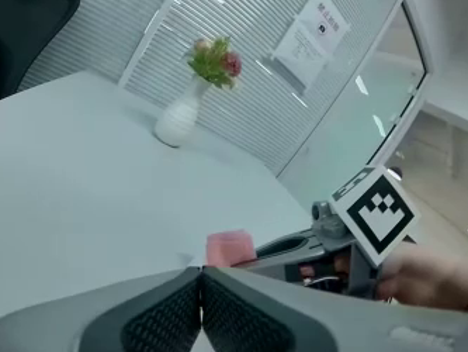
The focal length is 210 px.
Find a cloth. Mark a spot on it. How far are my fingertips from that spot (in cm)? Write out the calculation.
Where the fingertips would meet: at (221, 261), depth ≈ 11.0 cm
Cloth: at (229, 245), depth ≈ 22.5 cm
Forward = object depth − fingertip depth = 22.5 − 11.0 = 11.5 cm
Right of the fingertips ≈ 1.8 cm
Down from the fingertips ≈ 3.8 cm
Straight-line distance = √(forward² + right² + down²) = √(11.5² + 1.8² + 3.8²) = 12.2 cm
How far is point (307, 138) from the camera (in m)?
1.347
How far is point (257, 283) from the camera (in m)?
0.087
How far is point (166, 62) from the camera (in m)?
0.886
